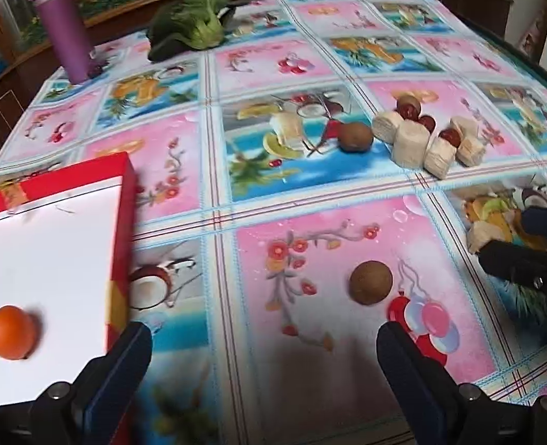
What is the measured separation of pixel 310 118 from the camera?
0.250 meters

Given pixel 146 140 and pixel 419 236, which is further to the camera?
pixel 146 140

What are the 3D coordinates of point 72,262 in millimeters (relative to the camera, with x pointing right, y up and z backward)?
(-134, -25, -179)

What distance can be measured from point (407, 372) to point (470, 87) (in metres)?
0.330

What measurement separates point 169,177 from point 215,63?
0.641ft

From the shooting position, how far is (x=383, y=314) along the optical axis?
0.147 meters

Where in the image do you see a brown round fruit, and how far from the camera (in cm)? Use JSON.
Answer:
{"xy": [370, 282], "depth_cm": 14.2}

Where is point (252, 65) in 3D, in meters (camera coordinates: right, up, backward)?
(-0.022, 0.177, -0.325)

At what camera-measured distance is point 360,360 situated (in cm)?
13.4

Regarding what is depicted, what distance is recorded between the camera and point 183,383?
134 millimetres

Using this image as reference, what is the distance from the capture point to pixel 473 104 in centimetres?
25.7

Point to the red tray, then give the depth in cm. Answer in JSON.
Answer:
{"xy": [122, 222], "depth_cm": 17.5}

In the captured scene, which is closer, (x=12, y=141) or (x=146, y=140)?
(x=146, y=140)

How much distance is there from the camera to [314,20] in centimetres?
41.6

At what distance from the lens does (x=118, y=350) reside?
8.3cm

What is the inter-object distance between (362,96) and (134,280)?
0.786ft

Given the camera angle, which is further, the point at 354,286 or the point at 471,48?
the point at 471,48

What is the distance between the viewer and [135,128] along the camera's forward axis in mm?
272

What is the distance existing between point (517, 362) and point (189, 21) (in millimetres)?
453
